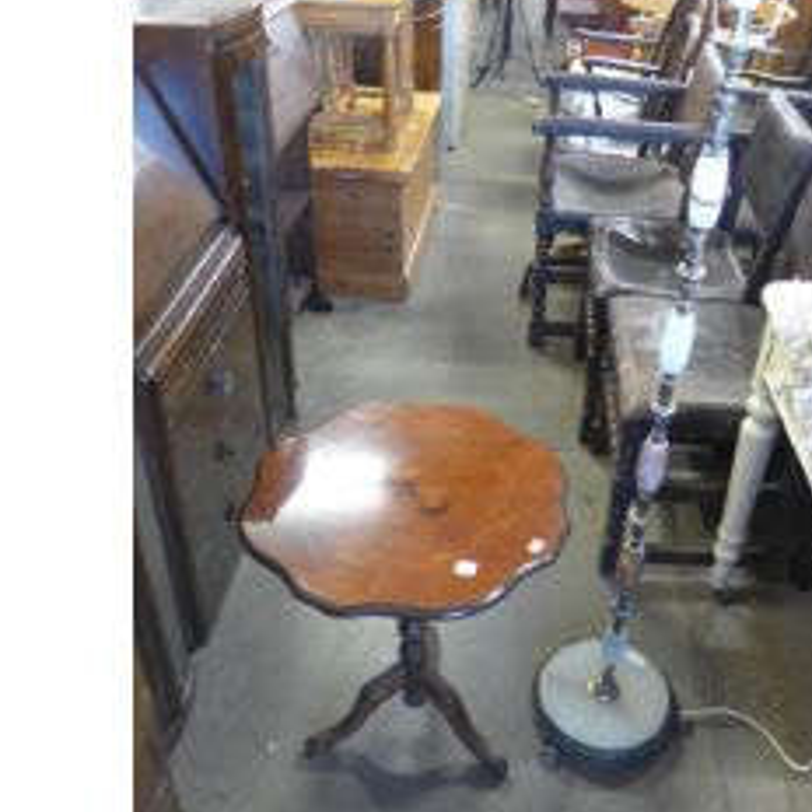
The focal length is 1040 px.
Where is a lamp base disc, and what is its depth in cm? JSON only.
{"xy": [596, 715], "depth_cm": 190.5}
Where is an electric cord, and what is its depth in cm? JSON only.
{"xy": [768, 736], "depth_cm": 197.6}
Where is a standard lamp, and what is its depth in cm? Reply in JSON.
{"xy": [614, 670], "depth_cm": 195.4}
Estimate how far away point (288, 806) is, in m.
1.795
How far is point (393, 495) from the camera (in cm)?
165.3
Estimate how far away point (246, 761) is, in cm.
186.7
